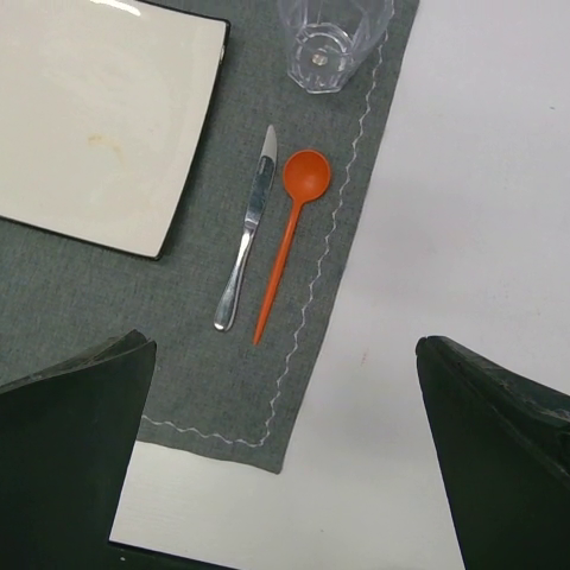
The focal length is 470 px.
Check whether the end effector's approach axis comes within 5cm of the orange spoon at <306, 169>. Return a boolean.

false

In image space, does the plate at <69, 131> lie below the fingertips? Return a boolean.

False.

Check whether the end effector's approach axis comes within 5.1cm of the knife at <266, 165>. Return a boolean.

false

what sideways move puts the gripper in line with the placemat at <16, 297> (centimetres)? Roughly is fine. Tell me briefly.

Just about 24cm left.

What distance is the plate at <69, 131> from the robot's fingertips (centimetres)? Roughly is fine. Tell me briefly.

Around 35cm, I'd say.

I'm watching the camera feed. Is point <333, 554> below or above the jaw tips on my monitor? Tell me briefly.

Point <333, 554> appears below the jaw tips in the image.

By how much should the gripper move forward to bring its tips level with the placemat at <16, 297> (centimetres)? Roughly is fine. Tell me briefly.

Around 17cm forward.

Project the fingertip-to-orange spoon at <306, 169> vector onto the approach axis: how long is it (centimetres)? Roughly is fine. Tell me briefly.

Close to 26cm.

